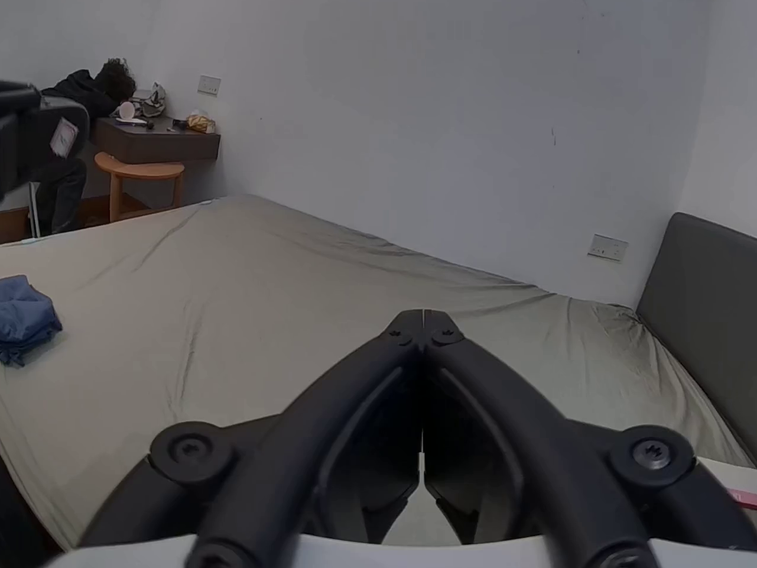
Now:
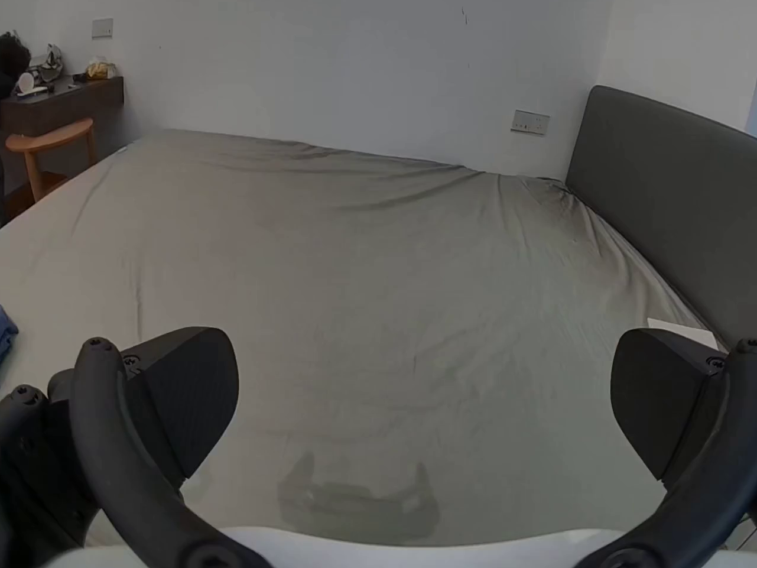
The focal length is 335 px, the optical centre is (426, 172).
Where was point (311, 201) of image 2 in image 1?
[380, 299]
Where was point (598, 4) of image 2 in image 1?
[683, 127]
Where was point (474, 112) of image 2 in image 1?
[553, 232]
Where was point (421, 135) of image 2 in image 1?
[497, 249]
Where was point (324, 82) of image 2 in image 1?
[412, 184]
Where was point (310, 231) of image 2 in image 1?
[374, 328]
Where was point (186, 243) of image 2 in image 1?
[251, 309]
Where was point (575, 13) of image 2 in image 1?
[660, 137]
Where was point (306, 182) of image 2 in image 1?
[378, 279]
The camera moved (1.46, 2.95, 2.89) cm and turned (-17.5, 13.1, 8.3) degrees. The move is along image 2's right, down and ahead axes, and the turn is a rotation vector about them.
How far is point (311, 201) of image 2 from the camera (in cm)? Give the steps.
Same point in image 1: (380, 299)
Lens distortion: small
Without the rotation = (380, 299) rotated by (17.5, -13.1, -8.3) degrees = (316, 205)
Parallax in x = 316 − 311 = 5 px, too small to triangulate
Depth by eye ≈ 97.5 cm
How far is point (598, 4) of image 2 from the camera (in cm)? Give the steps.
Same point in image 1: (683, 127)
Lens distortion: too large to triangulate
Depth by eye ≈ 129.3 cm
